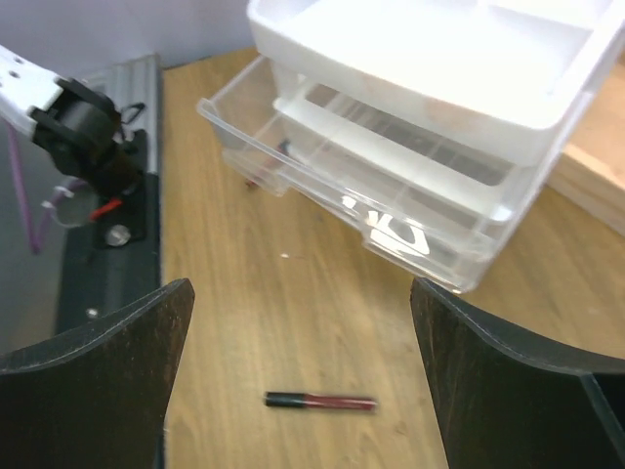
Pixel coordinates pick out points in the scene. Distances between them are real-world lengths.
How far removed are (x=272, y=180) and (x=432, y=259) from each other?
14.0 centimetres

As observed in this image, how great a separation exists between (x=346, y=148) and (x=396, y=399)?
23.1 centimetres

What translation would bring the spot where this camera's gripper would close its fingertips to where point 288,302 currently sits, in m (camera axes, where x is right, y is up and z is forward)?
(-0.023, -0.051, 0.264)

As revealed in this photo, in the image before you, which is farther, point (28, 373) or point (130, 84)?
point (130, 84)

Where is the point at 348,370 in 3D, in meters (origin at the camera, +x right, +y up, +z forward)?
(0.032, -0.129, 0.369)

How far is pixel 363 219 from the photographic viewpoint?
10.34 inches

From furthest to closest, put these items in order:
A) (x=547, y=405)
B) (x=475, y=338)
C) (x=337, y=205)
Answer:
(x=337, y=205)
(x=475, y=338)
(x=547, y=405)

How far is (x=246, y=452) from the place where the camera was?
34.7 centimetres

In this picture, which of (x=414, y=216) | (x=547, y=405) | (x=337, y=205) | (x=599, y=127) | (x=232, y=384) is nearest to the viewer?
(x=547, y=405)

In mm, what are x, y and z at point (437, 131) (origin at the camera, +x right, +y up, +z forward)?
(78, 67, 244)

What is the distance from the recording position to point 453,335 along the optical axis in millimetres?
103

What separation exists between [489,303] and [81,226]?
1.675ft

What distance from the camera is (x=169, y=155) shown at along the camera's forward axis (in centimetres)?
55.4

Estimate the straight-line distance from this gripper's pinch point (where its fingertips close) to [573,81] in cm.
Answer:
17.1

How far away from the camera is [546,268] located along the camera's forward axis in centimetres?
38.8

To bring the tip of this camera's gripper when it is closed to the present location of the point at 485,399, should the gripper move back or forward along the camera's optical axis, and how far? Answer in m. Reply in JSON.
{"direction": "back", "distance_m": 0.065}

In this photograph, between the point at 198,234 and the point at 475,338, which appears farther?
the point at 198,234

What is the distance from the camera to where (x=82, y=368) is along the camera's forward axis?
80mm

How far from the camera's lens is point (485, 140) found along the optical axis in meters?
0.22

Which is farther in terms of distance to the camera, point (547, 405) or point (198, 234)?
point (198, 234)

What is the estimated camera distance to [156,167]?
543 millimetres

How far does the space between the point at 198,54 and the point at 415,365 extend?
0.65 m

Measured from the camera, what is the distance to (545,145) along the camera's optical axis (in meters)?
0.20

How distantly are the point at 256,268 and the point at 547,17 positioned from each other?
0.34 metres

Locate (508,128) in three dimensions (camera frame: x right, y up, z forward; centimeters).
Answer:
(10.5, 5.9, 20.7)

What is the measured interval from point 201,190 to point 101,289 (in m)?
0.17

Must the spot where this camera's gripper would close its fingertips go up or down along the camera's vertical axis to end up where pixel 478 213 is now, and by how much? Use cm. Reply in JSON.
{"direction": "up", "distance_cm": 3.7}
